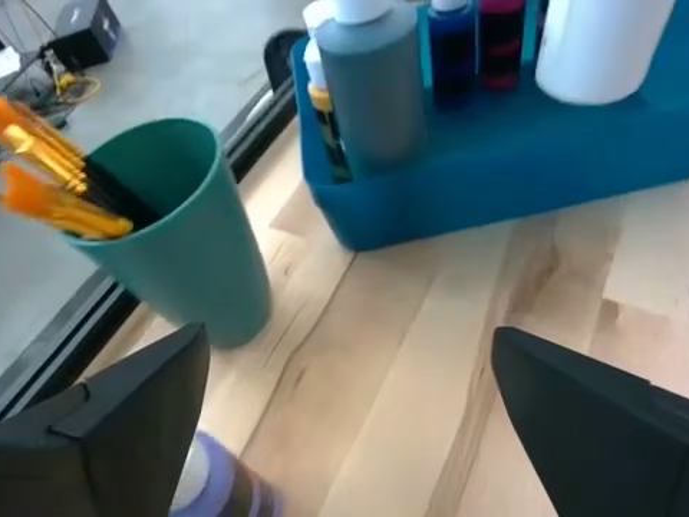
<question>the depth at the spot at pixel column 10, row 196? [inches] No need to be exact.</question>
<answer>About 6 inches</answer>
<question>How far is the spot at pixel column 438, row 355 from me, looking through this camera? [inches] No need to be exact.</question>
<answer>About 10 inches</answer>
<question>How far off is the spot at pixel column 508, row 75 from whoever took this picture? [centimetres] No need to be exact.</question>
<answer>About 38 centimetres</answer>
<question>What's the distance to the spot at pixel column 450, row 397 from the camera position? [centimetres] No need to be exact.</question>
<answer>About 24 centimetres</answer>
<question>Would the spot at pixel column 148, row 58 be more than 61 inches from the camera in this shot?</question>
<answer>Yes</answer>
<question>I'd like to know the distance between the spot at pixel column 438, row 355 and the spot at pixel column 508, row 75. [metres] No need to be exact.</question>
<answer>About 0.24 metres</answer>
